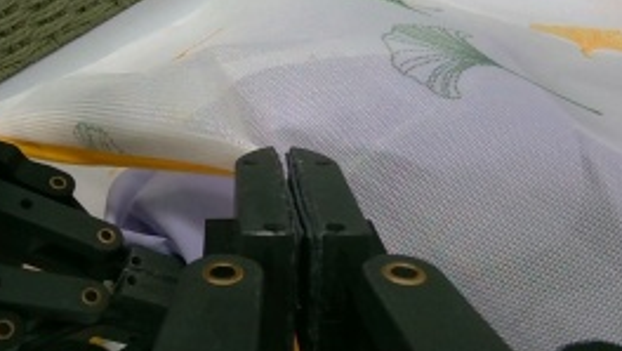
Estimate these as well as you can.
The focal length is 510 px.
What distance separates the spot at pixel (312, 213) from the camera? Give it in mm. The camera sees the spot at pixel (312, 213) at a depth of 105 mm.
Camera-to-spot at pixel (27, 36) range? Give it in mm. The range from the camera to the spot at pixel (27, 36) is 288 mm.
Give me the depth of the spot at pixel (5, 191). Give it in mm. In camera coordinates, the spot at pixel (5, 191) has a depth of 111 mm.
